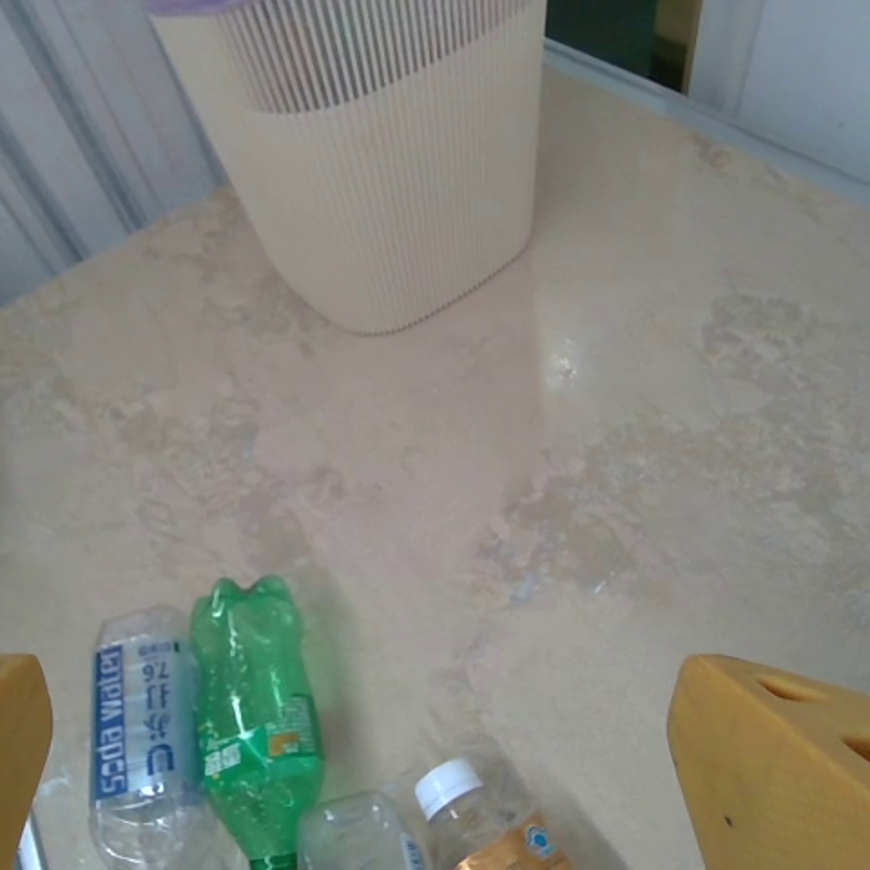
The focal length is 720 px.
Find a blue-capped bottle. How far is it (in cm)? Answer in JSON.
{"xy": [149, 811], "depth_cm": 34.0}
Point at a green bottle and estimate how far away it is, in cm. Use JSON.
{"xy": [258, 729], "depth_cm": 34.9}
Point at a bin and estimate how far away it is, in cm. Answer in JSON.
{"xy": [370, 125], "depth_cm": 41.4}
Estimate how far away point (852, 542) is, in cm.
39.3
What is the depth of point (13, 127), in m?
0.679
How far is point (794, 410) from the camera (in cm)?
44.9
